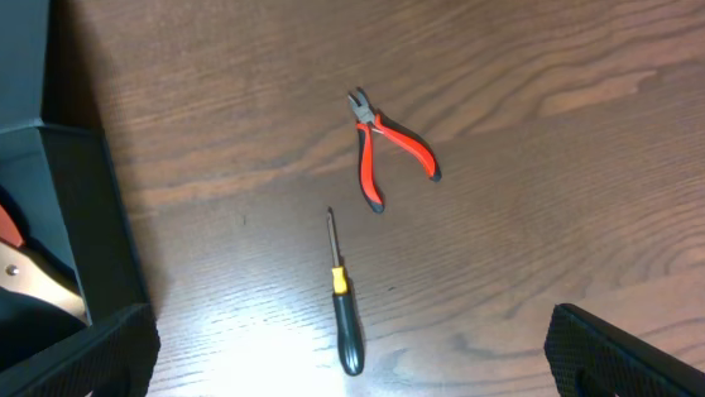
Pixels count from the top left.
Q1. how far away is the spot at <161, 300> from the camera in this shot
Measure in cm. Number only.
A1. 37.5

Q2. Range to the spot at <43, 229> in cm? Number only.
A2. 36.1

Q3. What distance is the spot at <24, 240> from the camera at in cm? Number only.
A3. 35.5

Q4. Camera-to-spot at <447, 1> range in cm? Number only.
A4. 37.0

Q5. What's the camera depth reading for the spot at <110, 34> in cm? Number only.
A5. 35.7

